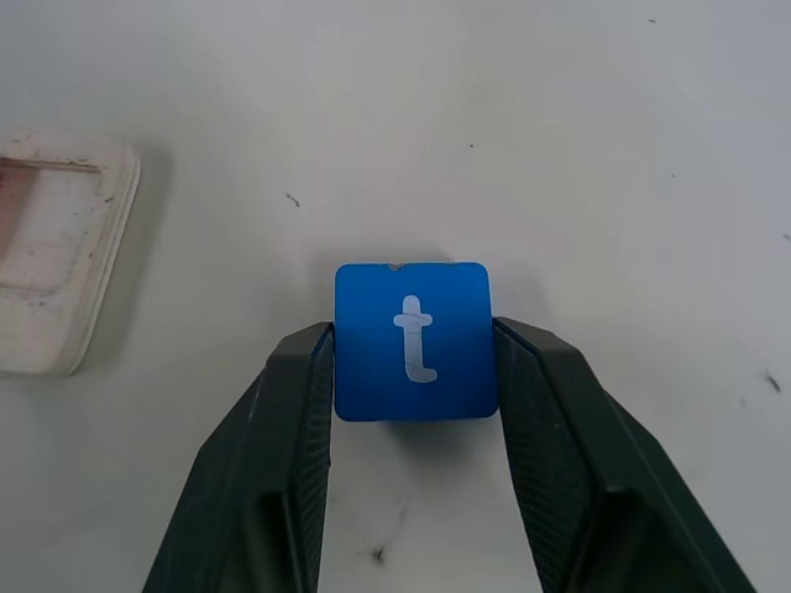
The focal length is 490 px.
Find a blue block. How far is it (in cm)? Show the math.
Position in the image: (413, 321)
Edges: (413, 265), (416, 419)
Apparent size = √((416 − 413)² + (419 − 265)²) = 154 px
Actual size ≈ 3.1 cm
Depth = focal length × actual size ÷ apparent size = 490 × 3.1 ÷ 154 = 9.9 cm
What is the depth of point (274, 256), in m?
0.122
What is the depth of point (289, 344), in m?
0.085
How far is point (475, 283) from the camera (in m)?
0.100
